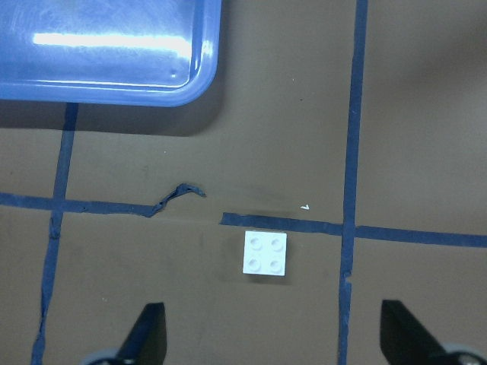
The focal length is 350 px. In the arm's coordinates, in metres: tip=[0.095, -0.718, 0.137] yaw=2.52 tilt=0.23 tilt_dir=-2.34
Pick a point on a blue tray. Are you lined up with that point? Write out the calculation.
Blue tray: at (132, 52)
Where the gripper would land: (256, 275)
Gap right in the image ≈ -0.101 m
Gap up in the image ≈ 0.186 m
Image right, in the arm's axes = (cos(yaw), sin(yaw)) = (cos(2.52), sin(2.52)) = (-0.813, 0.582)
Image up, in the arm's axes = (-sin(yaw), cos(yaw)) = (-0.582, -0.813)
Move = gap right · image right + gap up · image up = -0.101 · (-0.813, 0.582) + 0.186 · (-0.582, -0.813) = (-0.026, -0.210) m
New position = tip + move = (0.095, -0.718) + (-0.026, -0.210) = (0.069, -0.928) m
Distance to move = √((-0.026)² + (-0.210)²) = 0.212 m
Lined up (within 0.02 m)? 0.212 ≥ 0.02, so no
